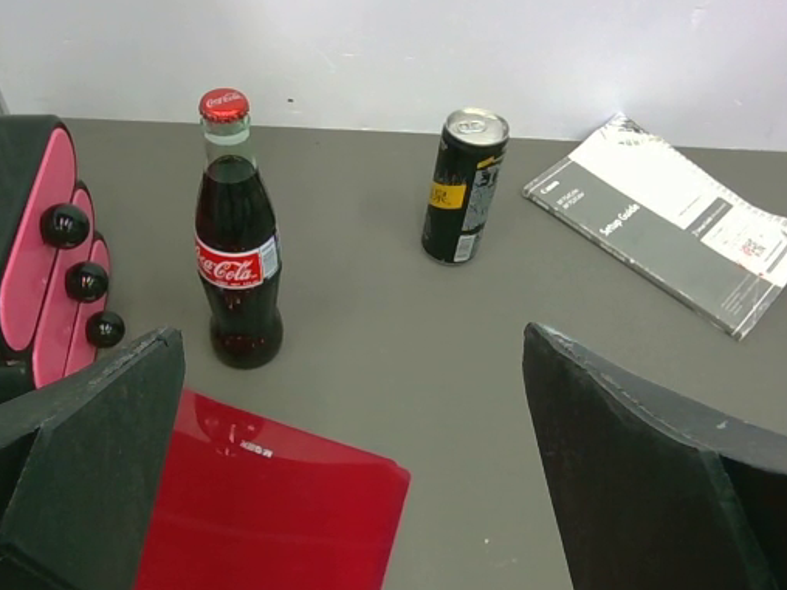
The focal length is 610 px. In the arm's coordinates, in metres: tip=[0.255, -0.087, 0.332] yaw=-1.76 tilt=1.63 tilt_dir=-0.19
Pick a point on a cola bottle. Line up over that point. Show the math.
Cola bottle: pixel (237, 248)
Going straight down, the gripper lands: below the picture
Error right in the picture ≈ -0.062 m
Error up in the picture ≈ 0.189 m
Picture right, in the arm's axes = (cos(yaw), sin(yaw)) = (cos(-1.76), sin(-1.76)) = (-0.188, -0.982)
Picture up, in the arm's axes = (-sin(yaw), cos(yaw)) = (0.982, -0.188)
Move = error right × picture right + error up × picture up = -0.062 × (-0.188, -0.982) + 0.189 × (0.982, -0.188) = (0.197, 0.025) m
New position = tip + move = (0.255, -0.087) + (0.197, 0.025) = (0.452, -0.062) m
Distance to move = √(0.197² + 0.025²) = 0.199 m
Lined up before the move (within 0.02 m)? 0.199 ≥ 0.02, so no
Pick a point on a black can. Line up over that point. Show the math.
Black can: pixel (474, 135)
Going straight down, the gripper lands: below the picture
Error right in the picture ≈ 0.115 m
Error up in the picture ≈ 0.331 m
Picture right, in the arm's axes = (cos(yaw), sin(yaw)) = (cos(-1.76), sin(-1.76)) = (-0.188, -0.982)
Picture up, in the arm's axes = (-sin(yaw), cos(yaw)) = (0.982, -0.188)
Move = error right × picture right + error up × picture up = 0.115 × (-0.188, -0.982) + 0.331 × (0.982, -0.188) = (0.303, -0.175) m
New position = tip + move = (0.255, -0.087) + (0.303, -0.175) = (0.558, -0.262) m
Distance to move = √(0.303² + (-0.175)²) = 0.350 m
Lined up before the move (within 0.02 m)? 0.350 ≥ 0.02, so no
